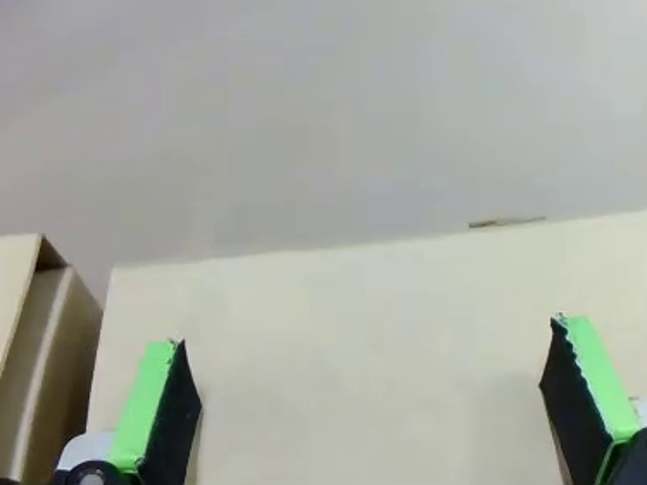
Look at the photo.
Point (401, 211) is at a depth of 307 millimetres.
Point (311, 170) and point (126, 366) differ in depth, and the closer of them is point (126, 366).
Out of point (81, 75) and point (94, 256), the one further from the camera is point (81, 75).
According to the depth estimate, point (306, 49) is 397 millimetres from the camera.
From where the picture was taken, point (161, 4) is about 454 millimetres away.
